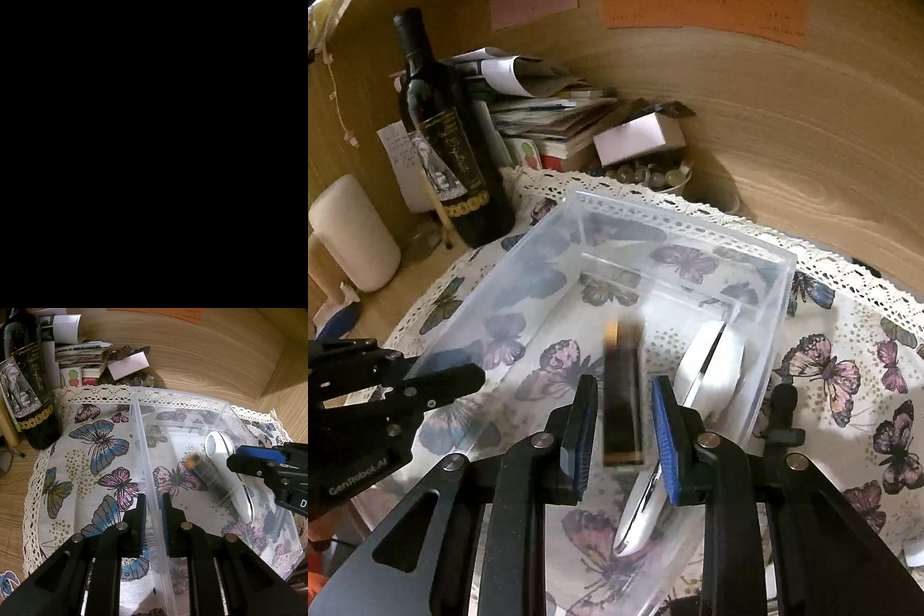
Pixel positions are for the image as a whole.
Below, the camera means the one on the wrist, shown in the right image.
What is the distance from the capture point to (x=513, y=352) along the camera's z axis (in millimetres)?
211

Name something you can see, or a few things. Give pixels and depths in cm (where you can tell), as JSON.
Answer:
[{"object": "dark wine bottle", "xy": [444, 142], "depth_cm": 20.3}, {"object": "cream cylinder", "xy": [352, 237]}, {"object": "clear plastic bin", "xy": [780, 284]}, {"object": "orange cap", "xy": [622, 398], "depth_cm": 12.2}]

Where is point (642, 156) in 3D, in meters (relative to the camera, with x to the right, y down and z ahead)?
(0.025, -0.152, 0.266)

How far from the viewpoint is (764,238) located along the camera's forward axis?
9.30 inches

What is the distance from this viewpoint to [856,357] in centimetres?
17.8

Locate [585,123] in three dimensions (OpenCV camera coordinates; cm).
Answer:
(-3.0, -17.8, 24.2)

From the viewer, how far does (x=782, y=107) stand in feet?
0.65

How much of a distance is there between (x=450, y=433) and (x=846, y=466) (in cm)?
28.7

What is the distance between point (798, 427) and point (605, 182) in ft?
0.85

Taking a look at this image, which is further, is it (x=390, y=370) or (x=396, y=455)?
(x=390, y=370)

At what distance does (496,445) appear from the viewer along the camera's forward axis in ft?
0.56

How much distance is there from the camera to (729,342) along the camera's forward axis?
0.16 metres

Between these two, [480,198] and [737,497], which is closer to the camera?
[737,497]

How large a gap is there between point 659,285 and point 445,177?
0.23 meters

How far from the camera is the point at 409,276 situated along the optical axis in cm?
30.2

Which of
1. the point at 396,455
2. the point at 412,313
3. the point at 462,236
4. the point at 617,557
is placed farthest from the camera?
the point at 462,236

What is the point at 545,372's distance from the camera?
201mm

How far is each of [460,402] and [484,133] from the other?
0.25 meters
